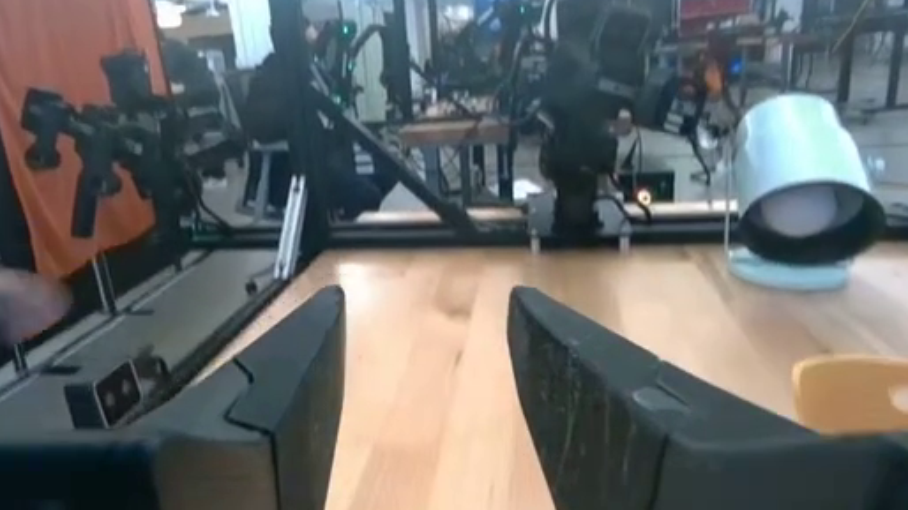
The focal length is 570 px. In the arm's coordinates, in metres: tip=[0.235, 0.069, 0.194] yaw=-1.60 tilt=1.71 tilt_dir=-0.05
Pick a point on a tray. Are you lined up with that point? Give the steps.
Tray: pixel (862, 390)
Going straight down, the gripper lands: below the picture
Error right in the picture ≈ 0.231 m
Error up in the picture ≈ 0.169 m
Picture right, in the arm's axes = (cos(yaw), sin(yaw)) = (cos(-1.60), sin(-1.60)) = (-0.029, -1.000)
Picture up, in the arm's axes = (-sin(yaw), cos(yaw)) = (1.000, -0.029)
Move = error right * picture right + error up * picture up = 0.231 * (-0.029, -1.000) + 0.169 * (1.000, -0.029) = (0.162, -0.236) m
Target = tip + move = (0.235, 0.069) + (0.162, -0.236) = (0.397, -0.167) m
Length of the move = sqrt(0.162^2 + (-0.236)^2) = 0.286 m
Lined up (within 0.02 m)? 0.286 >= 0.02, so no
